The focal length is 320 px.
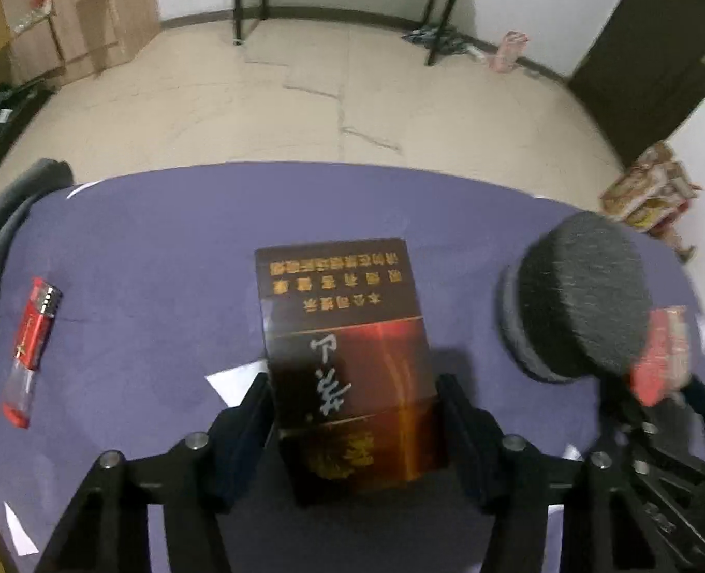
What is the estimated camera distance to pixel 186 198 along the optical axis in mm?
145

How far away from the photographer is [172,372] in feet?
0.405

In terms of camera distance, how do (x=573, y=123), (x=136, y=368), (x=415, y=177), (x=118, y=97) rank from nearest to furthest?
(x=136, y=368)
(x=415, y=177)
(x=118, y=97)
(x=573, y=123)

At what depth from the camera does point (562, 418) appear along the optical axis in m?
0.153

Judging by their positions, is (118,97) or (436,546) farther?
(118,97)

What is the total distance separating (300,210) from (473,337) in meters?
0.109

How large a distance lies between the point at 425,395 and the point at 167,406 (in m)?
0.110

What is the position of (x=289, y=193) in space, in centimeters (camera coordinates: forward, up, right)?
(15.4, 4.7, -3.2)

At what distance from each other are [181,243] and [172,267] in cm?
1.3

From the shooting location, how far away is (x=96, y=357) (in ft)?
0.388

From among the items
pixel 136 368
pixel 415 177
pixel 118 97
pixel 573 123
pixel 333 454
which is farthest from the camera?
pixel 573 123

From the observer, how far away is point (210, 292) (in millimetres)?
135

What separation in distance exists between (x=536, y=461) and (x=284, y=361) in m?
0.075

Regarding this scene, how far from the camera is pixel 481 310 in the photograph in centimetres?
16.1

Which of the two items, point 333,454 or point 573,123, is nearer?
point 333,454

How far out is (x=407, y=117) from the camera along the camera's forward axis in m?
0.949

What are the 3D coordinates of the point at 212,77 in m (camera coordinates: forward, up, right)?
(0.912, 0.777, -0.513)

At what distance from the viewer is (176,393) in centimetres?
12.1

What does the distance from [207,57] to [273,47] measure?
0.917 ft

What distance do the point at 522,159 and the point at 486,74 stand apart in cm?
61.9

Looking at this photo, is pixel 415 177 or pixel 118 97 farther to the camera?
pixel 118 97

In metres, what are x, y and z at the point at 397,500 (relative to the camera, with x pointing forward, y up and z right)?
(0.125, -0.100, 0.022)

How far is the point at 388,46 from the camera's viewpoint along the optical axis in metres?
1.159
